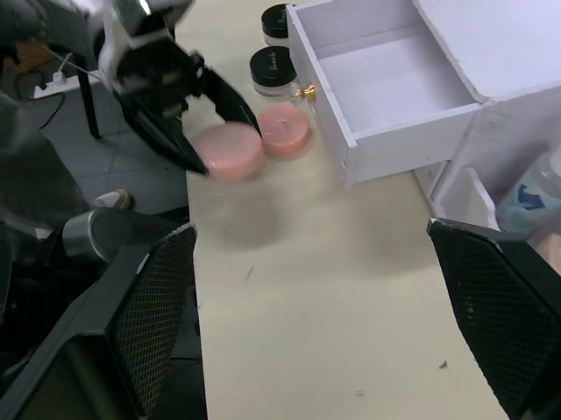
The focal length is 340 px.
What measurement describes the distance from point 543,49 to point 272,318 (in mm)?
252

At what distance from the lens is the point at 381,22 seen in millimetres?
284

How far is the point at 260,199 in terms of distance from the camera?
1.022 feet

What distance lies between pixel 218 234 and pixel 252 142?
0.09m

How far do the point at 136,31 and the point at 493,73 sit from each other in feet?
0.75

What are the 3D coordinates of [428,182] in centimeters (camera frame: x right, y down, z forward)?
(12.0, -2.0, 27.7)

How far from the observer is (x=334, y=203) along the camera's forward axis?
0.30 meters

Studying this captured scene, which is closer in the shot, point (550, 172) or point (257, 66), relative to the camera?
point (550, 172)

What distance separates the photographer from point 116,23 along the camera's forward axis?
0.22 metres

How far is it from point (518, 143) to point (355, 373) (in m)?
0.19

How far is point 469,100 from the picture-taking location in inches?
9.57

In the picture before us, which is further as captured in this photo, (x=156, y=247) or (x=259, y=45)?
(x=259, y=45)

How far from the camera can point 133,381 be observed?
6.4 centimetres

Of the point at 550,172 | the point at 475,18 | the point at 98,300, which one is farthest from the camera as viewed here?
the point at 475,18

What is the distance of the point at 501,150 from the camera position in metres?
0.23

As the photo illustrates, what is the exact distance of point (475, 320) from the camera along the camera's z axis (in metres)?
0.08

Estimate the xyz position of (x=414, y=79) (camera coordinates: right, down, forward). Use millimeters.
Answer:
(105, -100, 267)

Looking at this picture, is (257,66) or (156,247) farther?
(257,66)

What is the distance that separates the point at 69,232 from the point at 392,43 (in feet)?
1.36

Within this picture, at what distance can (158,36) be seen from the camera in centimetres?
24.3

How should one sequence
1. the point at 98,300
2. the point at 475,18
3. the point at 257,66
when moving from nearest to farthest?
the point at 98,300, the point at 475,18, the point at 257,66

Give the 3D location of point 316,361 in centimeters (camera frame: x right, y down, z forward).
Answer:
(2.6, 11.0, 24.2)

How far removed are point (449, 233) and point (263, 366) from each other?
0.19m
